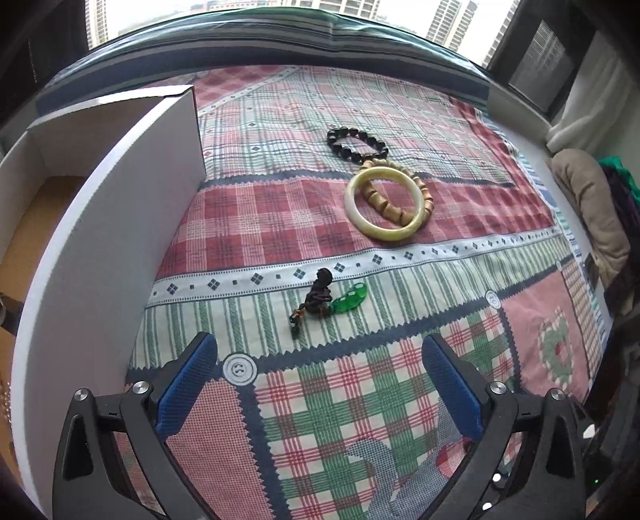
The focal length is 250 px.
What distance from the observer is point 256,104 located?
29.5 cm

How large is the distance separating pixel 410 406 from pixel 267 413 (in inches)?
4.12

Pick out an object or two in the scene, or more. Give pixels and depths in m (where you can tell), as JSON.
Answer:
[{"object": "dark knotted cord", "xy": [323, 299]}, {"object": "black bead bracelet", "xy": [357, 145]}, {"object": "white cardboard box", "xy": [120, 224], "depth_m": 0.110}, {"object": "beige cushion", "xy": [588, 208]}, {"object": "tan wooden bead bracelet", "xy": [398, 212]}]

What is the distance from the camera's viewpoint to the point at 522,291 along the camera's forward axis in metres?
0.224

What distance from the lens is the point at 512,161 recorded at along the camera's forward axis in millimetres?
401

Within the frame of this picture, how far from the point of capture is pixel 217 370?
14.8 cm

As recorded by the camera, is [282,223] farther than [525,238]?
No

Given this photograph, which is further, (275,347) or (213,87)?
(213,87)

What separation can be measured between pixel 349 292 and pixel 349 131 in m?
0.219

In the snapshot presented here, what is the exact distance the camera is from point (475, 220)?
0.258m

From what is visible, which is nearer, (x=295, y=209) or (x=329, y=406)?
(x=329, y=406)

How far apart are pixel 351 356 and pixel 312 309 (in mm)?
45

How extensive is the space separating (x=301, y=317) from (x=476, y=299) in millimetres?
168

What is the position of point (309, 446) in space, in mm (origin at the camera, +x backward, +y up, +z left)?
(-134, -122, 6)

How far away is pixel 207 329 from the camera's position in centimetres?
15.9

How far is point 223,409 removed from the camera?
137 mm

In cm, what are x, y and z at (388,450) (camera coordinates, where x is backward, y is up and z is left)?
(-13.7, -13.4, -5.1)

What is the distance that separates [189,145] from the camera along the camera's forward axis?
16.7 cm
